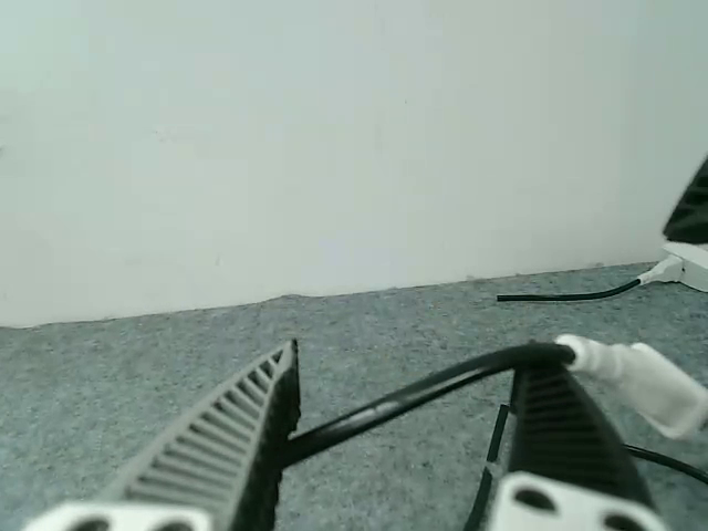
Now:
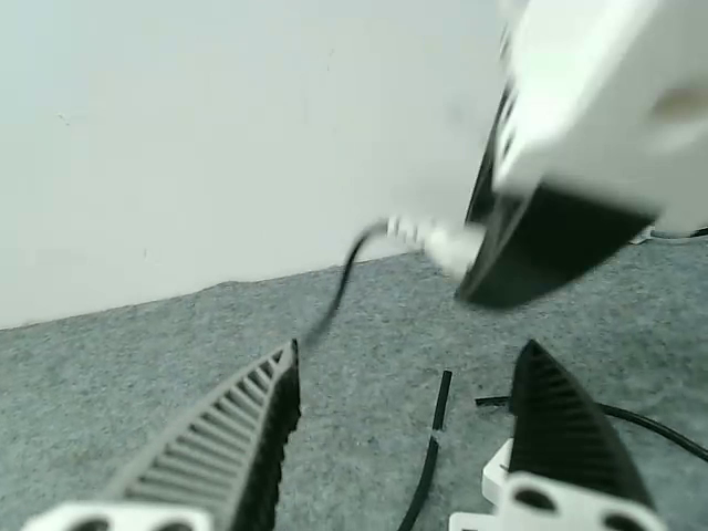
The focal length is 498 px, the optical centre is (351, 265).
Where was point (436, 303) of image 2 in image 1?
[494, 334]
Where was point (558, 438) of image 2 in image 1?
on the gripper
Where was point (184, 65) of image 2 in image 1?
[272, 92]
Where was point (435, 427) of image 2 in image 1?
[489, 459]
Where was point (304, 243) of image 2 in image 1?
[367, 264]
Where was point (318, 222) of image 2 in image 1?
[381, 245]
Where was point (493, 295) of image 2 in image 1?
moved
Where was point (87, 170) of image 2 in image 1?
[176, 182]
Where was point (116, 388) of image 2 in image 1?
[186, 387]
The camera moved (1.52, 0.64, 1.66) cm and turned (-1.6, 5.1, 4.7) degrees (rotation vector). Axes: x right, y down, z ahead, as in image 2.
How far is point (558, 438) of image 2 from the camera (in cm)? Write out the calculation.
Same point in image 1: it moves with the camera, so can't triangulate
Depth ≈ 9.7 cm
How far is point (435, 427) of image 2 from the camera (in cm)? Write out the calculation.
Same point in image 1: (489, 459)
Lens distortion: small
With the camera's turn undone = (489, 459) rotated by (1.6, -5.1, -4.7) degrees = (455, 429)
Parallax in x = 455 - 435 = 20 px
Pixels from centre = 455 - 351 = 104 px
Depth = (focal length * move right - pixels from centre * move ahead) / parallax = (498 * 1.52 - 104 * 1.66) / 20 = (756.96 - 172.64) / 20 = 584.32 / 20 = 29.2 cm
